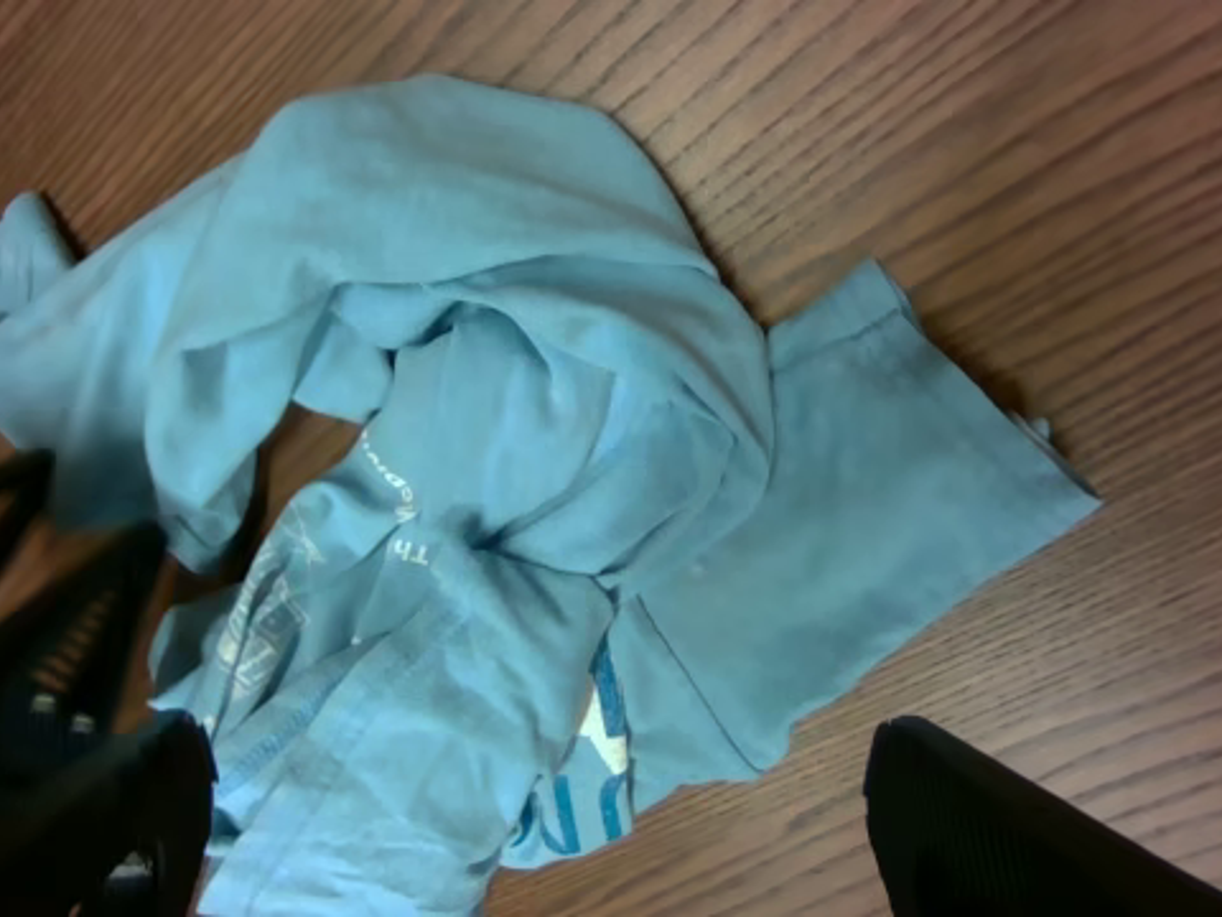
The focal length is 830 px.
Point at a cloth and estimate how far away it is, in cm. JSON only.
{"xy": [655, 508], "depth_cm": 24.0}
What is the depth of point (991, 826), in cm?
7.0
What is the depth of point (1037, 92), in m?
0.205
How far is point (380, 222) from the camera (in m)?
0.220
